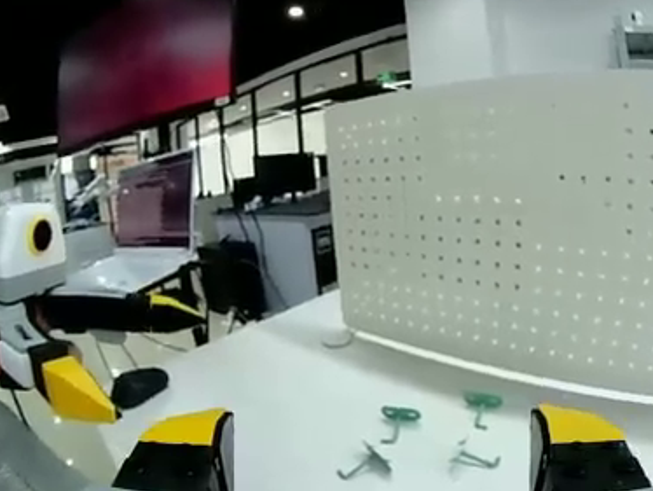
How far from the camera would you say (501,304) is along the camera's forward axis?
407 mm

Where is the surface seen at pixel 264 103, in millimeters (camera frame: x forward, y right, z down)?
(5058, -948, -2039)

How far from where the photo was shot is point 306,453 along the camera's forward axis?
1.126 ft

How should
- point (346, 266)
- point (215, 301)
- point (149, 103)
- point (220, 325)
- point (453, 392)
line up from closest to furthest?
point (453, 392) → point (346, 266) → point (149, 103) → point (220, 325) → point (215, 301)

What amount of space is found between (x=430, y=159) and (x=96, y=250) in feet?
13.071

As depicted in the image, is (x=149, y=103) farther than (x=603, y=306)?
Yes

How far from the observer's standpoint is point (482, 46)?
2241 millimetres

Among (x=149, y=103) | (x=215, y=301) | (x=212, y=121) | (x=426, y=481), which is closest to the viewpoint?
(x=426, y=481)

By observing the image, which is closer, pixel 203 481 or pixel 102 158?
pixel 203 481

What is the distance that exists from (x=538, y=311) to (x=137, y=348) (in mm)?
2660

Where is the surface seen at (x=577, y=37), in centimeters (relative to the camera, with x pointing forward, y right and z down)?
(191.2, 176.4, -154.7)

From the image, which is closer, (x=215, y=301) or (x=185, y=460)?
(x=185, y=460)

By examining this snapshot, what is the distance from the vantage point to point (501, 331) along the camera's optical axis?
0.413 metres

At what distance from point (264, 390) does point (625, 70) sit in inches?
22.68

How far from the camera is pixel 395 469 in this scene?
30.5cm

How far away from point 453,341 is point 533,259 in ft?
0.548

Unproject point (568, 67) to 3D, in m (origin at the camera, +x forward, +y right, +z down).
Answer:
(2.031, 1.712, -1.322)

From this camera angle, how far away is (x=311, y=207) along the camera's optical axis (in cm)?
282.0

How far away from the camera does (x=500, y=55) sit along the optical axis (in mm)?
2307

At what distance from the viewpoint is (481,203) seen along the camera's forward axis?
401mm

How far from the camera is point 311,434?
374 mm

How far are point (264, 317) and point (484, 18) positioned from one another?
2789mm

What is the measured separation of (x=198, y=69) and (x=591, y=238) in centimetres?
70.6
